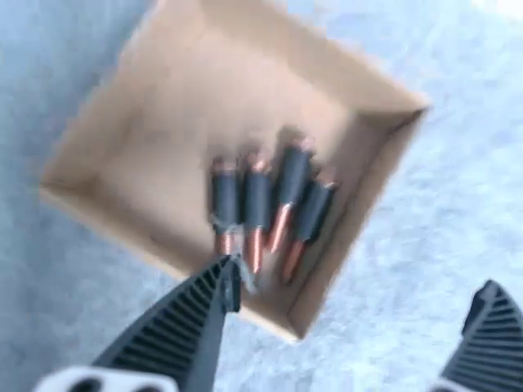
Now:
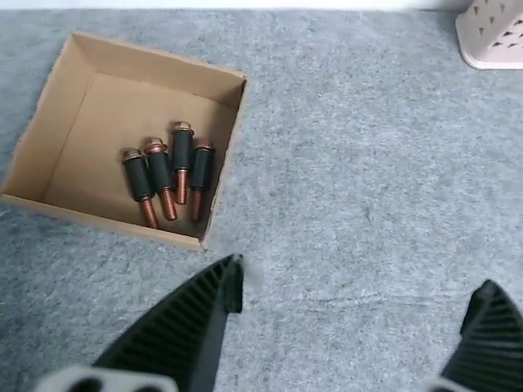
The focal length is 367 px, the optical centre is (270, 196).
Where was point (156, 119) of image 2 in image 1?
[268, 116]
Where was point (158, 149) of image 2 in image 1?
[263, 165]
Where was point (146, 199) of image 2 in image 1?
[227, 234]
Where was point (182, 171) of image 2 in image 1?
[285, 207]
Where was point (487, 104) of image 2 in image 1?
out of view
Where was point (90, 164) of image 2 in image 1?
[164, 157]
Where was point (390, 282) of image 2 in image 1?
out of view
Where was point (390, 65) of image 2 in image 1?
out of view
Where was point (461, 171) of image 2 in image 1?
out of view
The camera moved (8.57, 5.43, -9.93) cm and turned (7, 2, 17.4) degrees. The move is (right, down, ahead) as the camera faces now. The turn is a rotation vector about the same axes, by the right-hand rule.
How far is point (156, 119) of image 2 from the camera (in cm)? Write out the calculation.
In image 1: (268, 116)
Lens distortion: small
With the camera's turn undone = (268, 116) rotated by (-7, -2, -17.4) degrees = (239, 167)
Parallax in x = 239 − 156 = 83 px
Pixels from centre = 239 − 270 = -31 px
Depth = (focal length × move right − pixels from centre × move ahead) ÷ parallax = (367 × 8.57 − (-31) × (-9.93)) ÷ 83 = (3145.19 − 307.83) ÷ 83 = 2837.36 ÷ 83 = 34.2 cm
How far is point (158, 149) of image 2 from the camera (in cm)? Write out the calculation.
In image 1: (263, 165)
Lens distortion: small
With the camera's turn undone = (263, 165) rotated by (-7, -2, -17.4) degrees = (248, 215)
Parallax in x = 248 − 158 = 90 px
Pixels from centre = 248 − 270 = -22 px
Depth = (focal length × move right − pixels from centre × move ahead) ÷ parallax = (367 × 8.57 − (-22) × (-9.93)) ÷ 90 = (3145.19 − 218.46) ÷ 90 = 2926.73 ÷ 90 = 32.5 cm
